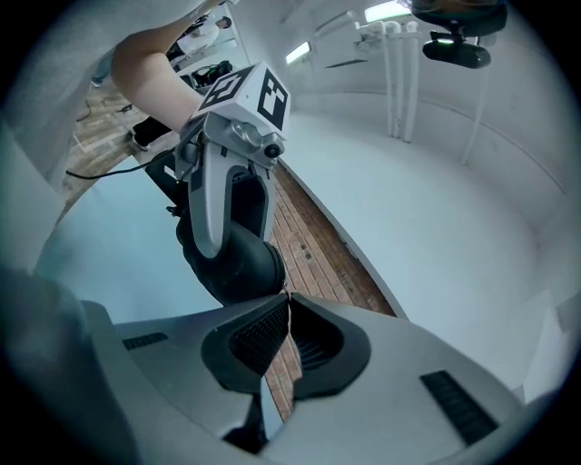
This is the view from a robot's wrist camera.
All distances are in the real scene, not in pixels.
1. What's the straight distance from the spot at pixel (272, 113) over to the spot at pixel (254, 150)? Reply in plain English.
The distance from the spot at pixel (272, 113) to the spot at pixel (254, 150) is 4.2 cm.
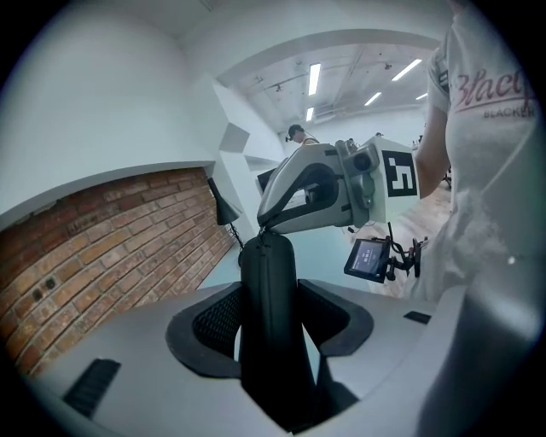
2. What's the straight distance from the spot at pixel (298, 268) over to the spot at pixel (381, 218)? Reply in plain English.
The distance from the spot at pixel (298, 268) to the spot at pixel (381, 218) is 47.4 cm.
